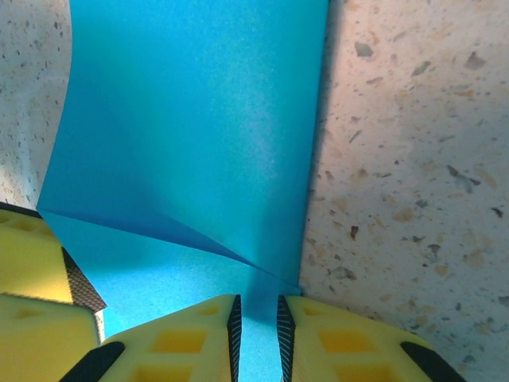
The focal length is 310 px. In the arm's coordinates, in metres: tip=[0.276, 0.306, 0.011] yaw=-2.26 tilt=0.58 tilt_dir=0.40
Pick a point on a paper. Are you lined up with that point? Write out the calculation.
Paper: at (177, 177)
Where the gripper would land: (264, 305)
Error right in the image ≈ -0.031 m
Error up in the image ≈ 0.039 m
Image right, in the arm's axes = (cos(yaw), sin(yaw)) = (cos(-2.26), sin(-2.26)) = (-0.636, -0.772)
Image up, in the arm's axes = (-sin(yaw), cos(yaw)) = (0.772, -0.636)
Move = error right × image right + error up × image up = -0.031 × (-0.636, -0.772) + 0.039 × (0.772, -0.636) = (0.050, -0.001) m
New position = tip + move = (0.276, 0.306) + (0.050, -0.001) = (0.326, 0.305) m
Distance to move = √(0.050² + (-0.001)²) = 0.050 m
Lined up (within 0.02 m)? 0.050 ≥ 0.02, so no
